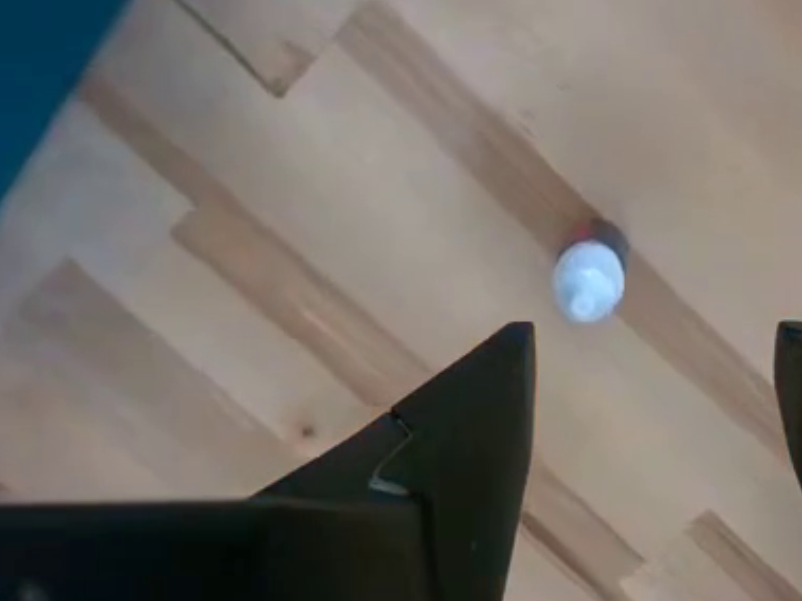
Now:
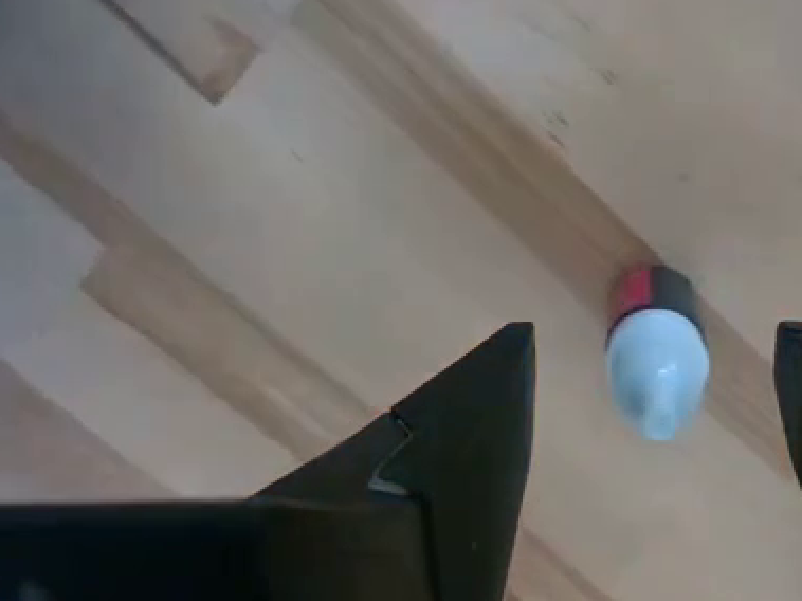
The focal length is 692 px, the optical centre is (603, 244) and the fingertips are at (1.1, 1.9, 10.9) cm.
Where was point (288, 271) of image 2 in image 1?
[327, 222]
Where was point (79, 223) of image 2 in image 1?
[171, 184]
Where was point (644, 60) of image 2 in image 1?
[589, 73]
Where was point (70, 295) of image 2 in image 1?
[163, 239]
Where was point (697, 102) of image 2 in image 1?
[627, 102]
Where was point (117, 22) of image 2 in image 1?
[213, 41]
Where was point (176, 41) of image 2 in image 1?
[254, 54]
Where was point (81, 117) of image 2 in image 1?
[181, 107]
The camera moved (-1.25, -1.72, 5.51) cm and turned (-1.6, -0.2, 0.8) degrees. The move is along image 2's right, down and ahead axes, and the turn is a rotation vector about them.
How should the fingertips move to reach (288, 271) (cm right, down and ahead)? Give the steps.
Match in image 1: (327, 222)
Lens distortion: small
Without the rotation = (327, 222) rotated by (1.6, 0.2, -0.8) degrees = (329, 207)
Parallax in y = 207 - 271 = -64 px
Pixels from centre = 207 - 244 = -37 px
Depth = (focal length * move down - pixels from centre * move ahead) / parallax = (692 * (-1.72) - (-37) * 5.51) / (-64) = (-1190.24 - (-203.87)) / (-64) = -986.37 / (-64) = 15.4 cm
Right of the camera = (x - centre x) * depth / focal length = (288 - 603) * 15.4 / 692 = -7.0 cm
Down from the camera = (y - centre y) * depth / focal length = (271 - 244) * 15.4 / 692 = 0.6 cm
From the fingertips = (right, down, depth) - fingertips = (-7.0, 0.6, 15.4) - (1.1, 1.9, 10.9) = (-8.1, -1.3, 4.5) cm
Between the fingers? no
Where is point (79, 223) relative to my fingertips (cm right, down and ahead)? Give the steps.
Match in image 1: (171, 184)
Lens distortion: small
Without the rotation = (171, 184) rotated by (1.6, 0.2, -0.8) degrees = (172, 171)
Parallax in x = 172 - 79 = 93 px
Pixels from centre = 172 - 603 = -431 px
Depth = (focal length * move right - pixels from centre * move ahead) / parallax = (692 * (-1.25) - (-431) * 5.51) / 93 = (-865 - (-2374.81)) / 93 = 1509.81 / 93 = 16.2 cm
Right of the camera ≈ -12.5 cm
Down from the camera ≈ -0.5 cm
From the fingertips = (right, down, depth) - fingertips = (-12.5, -0.5, 16.2) - (1.1, 1.9, 10.9) = (-13.6, -2.4, 5.3) cm
Between the fingers? no
